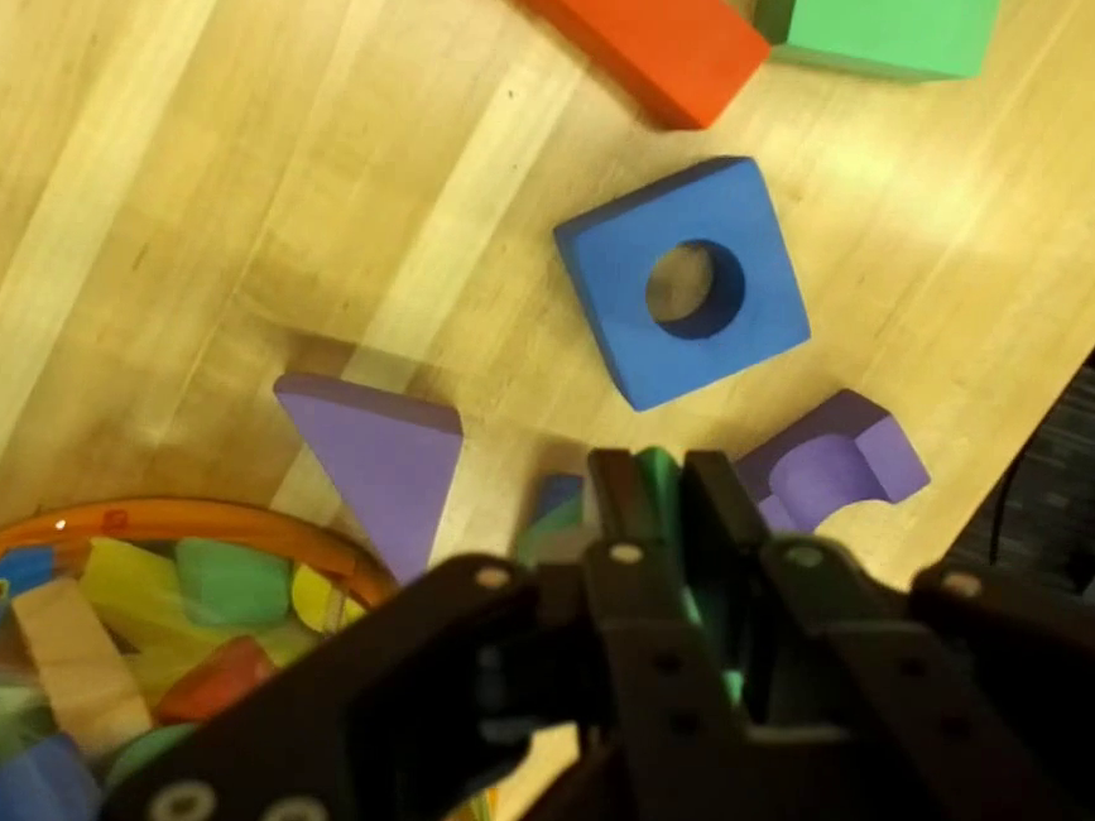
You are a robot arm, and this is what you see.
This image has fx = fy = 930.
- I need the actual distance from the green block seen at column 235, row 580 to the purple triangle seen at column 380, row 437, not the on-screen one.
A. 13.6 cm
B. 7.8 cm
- B
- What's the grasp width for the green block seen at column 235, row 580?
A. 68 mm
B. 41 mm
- B
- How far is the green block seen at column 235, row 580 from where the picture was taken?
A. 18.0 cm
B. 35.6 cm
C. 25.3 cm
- B
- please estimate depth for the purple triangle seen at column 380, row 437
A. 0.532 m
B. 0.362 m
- B
